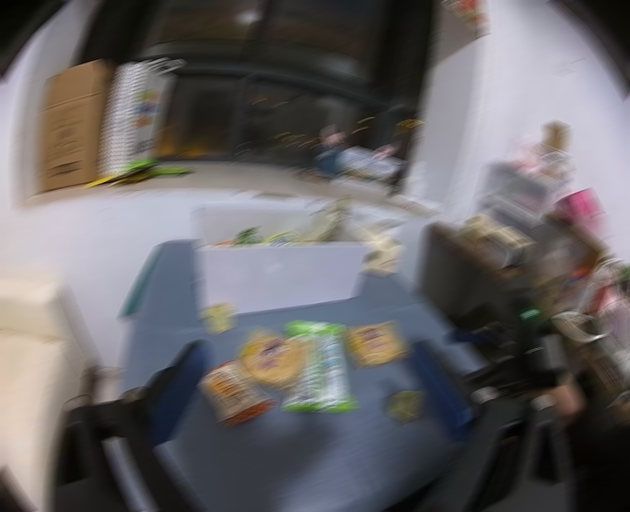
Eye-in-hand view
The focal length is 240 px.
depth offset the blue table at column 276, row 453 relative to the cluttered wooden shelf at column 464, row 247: -44.7 centimetres
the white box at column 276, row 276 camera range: 34.9 centimetres
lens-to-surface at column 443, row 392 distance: 7.3 centimetres
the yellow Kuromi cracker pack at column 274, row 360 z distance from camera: 27.0 centimetres
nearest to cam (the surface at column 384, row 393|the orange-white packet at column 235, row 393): the orange-white packet at column 235, row 393
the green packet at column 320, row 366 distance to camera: 28.5 centimetres
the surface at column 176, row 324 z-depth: 30.6 centimetres
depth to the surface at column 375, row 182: 95.3 centimetres
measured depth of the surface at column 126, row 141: 50.6 centimetres
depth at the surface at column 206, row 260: 28.6 centimetres
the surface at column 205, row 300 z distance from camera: 31.7 centimetres
